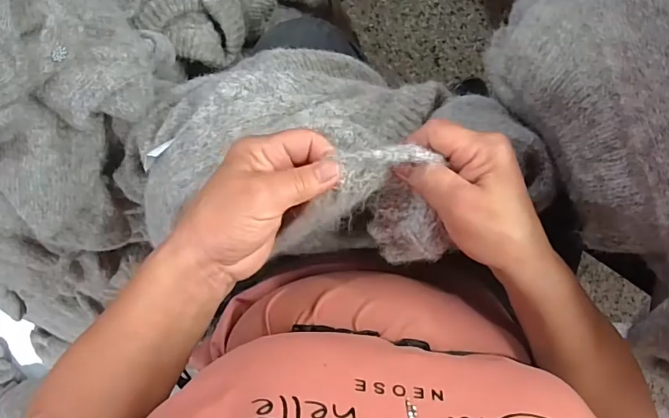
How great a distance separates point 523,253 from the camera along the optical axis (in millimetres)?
262

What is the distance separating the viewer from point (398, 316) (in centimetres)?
31.0

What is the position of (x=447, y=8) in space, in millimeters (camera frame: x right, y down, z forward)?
(232, -432, 950)

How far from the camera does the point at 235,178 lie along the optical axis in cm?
26.3

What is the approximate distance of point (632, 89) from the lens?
0.841 feet

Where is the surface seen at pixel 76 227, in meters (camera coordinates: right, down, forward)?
(-0.305, 0.011, 0.521)

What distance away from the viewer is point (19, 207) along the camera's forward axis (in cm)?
46.9

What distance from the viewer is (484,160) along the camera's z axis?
26.3 cm

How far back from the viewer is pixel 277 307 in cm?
33.9

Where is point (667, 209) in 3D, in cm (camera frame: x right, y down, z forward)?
(21.3, -0.9, 26.1)

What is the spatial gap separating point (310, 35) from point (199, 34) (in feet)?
0.44

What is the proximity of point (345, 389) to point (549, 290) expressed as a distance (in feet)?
0.46

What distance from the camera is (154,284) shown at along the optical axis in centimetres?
26.8

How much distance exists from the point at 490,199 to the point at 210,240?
0.15 metres

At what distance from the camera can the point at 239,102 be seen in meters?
0.39
